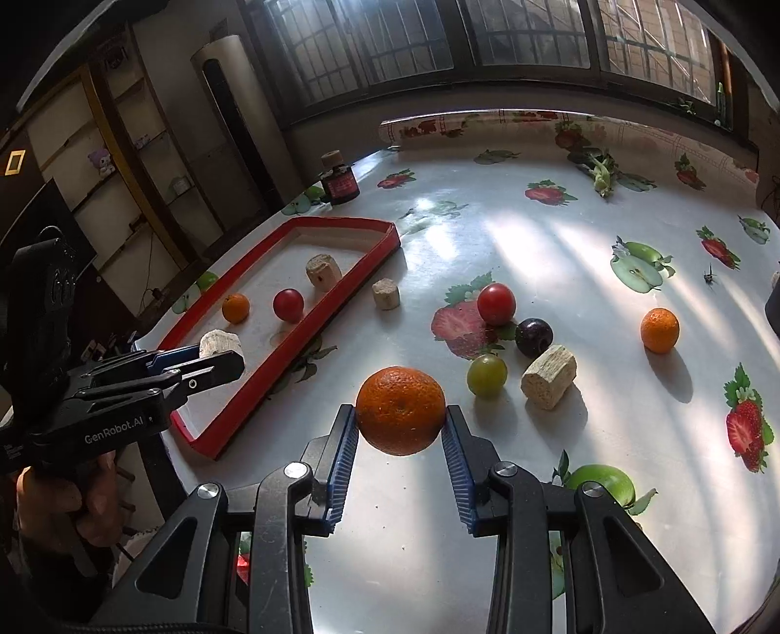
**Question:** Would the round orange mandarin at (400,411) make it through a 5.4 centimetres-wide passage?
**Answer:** Yep.

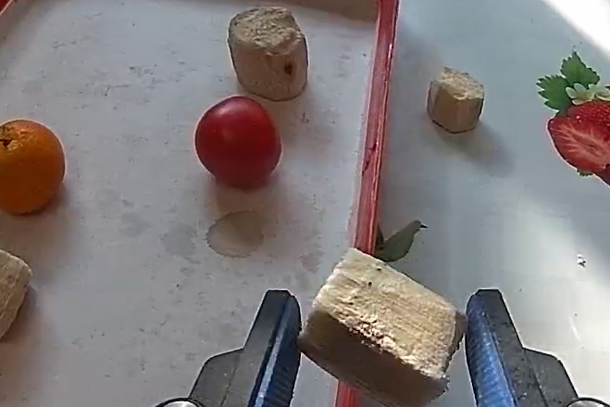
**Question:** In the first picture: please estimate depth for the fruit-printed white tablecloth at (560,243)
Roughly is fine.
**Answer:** It's roughly 27 centimetres from the lens.

